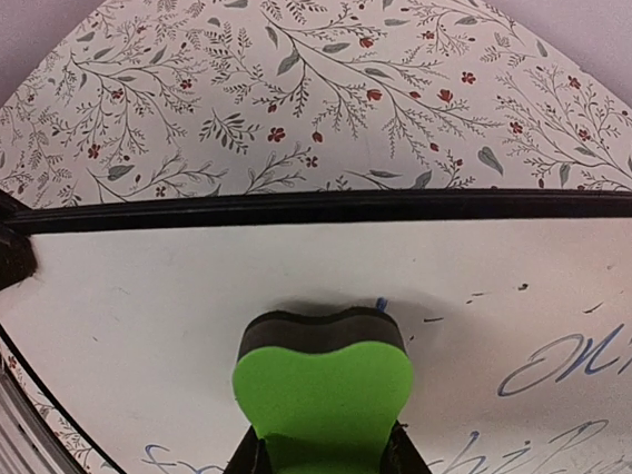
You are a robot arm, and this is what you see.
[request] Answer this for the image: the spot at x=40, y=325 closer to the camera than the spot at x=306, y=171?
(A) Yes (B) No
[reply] (A) Yes
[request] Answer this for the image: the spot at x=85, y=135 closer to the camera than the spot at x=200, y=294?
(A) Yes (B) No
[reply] (B) No
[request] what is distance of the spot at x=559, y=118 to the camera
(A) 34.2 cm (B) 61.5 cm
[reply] (A) 34.2 cm
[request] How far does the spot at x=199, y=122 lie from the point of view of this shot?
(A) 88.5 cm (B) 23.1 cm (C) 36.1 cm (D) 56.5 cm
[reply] (C) 36.1 cm
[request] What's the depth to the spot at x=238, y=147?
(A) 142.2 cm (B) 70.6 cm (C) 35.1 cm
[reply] (C) 35.1 cm
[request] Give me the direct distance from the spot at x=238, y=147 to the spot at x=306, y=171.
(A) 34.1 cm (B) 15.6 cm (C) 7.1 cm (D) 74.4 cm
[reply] (C) 7.1 cm
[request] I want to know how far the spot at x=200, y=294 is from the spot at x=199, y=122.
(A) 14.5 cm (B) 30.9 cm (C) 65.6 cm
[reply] (B) 30.9 cm
